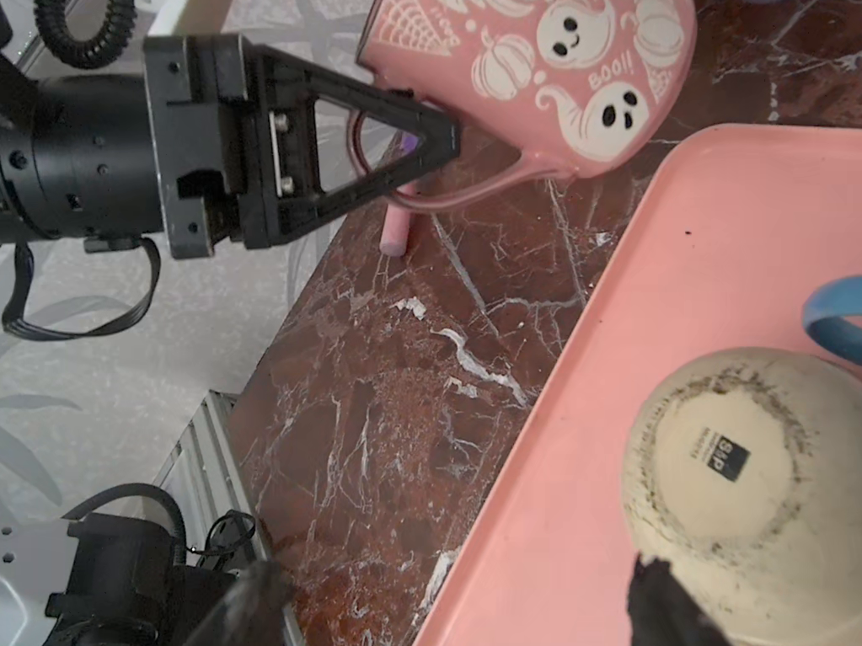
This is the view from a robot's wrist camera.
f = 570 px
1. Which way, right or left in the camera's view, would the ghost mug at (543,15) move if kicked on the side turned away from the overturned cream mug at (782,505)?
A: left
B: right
B
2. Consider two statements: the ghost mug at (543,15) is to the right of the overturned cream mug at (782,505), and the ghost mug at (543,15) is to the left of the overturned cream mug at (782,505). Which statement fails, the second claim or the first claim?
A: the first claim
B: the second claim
A
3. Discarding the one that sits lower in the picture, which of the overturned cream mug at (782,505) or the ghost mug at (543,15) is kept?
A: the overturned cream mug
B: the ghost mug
B
